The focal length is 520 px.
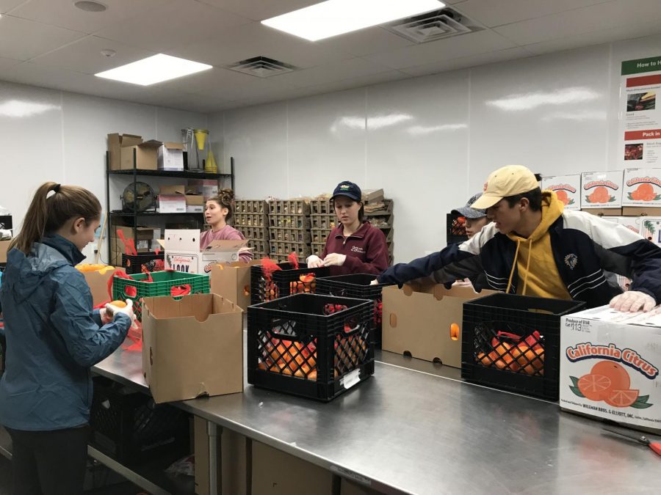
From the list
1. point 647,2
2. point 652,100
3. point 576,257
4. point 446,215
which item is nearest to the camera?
point 576,257

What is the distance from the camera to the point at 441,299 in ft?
6.01

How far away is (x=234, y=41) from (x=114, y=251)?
3246 mm

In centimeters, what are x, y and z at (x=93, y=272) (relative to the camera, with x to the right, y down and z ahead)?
(-120, 13, 262)

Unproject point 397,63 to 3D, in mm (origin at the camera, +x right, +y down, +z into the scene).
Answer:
(579, -1589, 4453)

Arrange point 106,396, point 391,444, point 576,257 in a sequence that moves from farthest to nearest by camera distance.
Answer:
point 106,396 → point 576,257 → point 391,444

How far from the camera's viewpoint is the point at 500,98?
4.46m

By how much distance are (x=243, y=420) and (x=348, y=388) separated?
364 millimetres

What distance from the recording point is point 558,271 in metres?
1.91

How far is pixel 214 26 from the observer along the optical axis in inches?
137

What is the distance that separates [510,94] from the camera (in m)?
4.41

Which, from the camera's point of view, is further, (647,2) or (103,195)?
(103,195)

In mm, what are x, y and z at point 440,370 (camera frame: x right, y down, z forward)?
(390, 439, 1836)

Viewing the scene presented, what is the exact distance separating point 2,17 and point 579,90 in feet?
13.6

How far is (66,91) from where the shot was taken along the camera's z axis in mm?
5496

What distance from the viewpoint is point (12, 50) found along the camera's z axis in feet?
13.2

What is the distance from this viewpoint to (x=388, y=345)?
6.77ft

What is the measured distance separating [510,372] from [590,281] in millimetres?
517

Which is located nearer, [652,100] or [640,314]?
[640,314]

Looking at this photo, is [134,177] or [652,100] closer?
[652,100]

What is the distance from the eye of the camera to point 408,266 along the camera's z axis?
7.04ft

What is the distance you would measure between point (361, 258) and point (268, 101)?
3.46m

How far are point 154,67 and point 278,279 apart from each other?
3.09 metres
